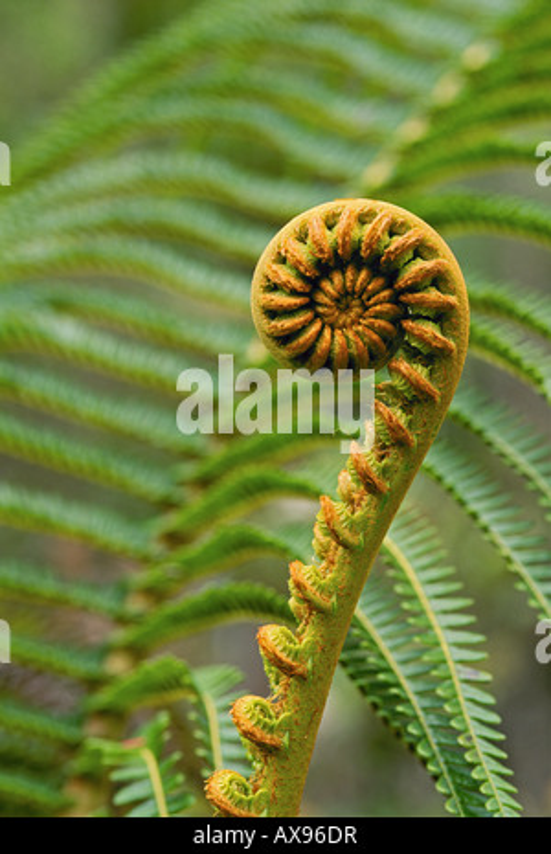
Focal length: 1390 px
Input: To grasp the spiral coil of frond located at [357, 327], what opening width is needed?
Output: approx. 51 mm
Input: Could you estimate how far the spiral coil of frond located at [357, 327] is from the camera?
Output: approx. 368 mm
